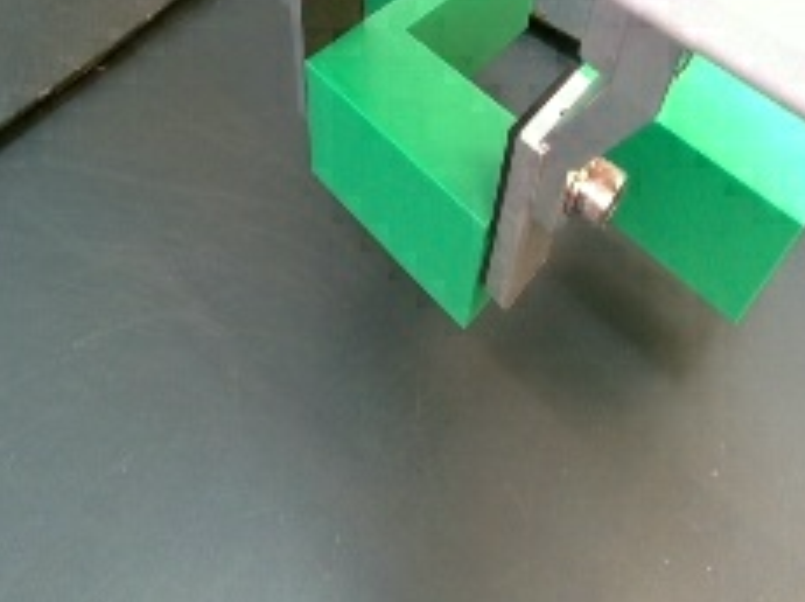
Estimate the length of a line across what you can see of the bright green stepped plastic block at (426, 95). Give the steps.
Real size ~ 5.5 cm
Edges: (310, 78), (504, 108)
Size in pixels = sqrt((504 - 310)**2 + (108 - 78)**2) = 196 px
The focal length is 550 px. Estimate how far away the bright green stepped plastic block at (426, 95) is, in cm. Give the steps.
Depth = focal length * real size / size in pixels = 550 * 5.5 / 196 = 15.4 cm
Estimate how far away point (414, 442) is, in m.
0.160
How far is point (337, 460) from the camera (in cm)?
15.7
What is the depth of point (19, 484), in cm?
15.2
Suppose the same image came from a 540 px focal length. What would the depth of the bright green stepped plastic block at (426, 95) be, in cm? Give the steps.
Depth = focal length * real size / size in pixels = 540 * 5.5 / 196 = 15.2 cm
